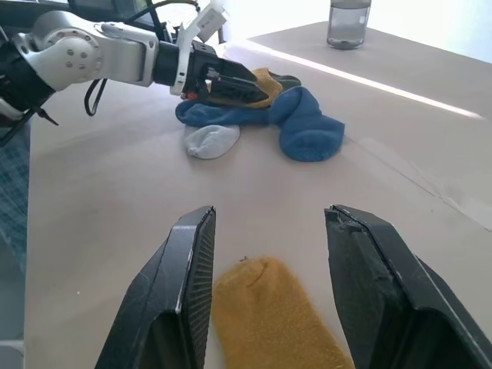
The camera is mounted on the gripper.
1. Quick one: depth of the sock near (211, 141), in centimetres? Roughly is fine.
39 cm
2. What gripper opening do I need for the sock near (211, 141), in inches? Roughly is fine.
3 in
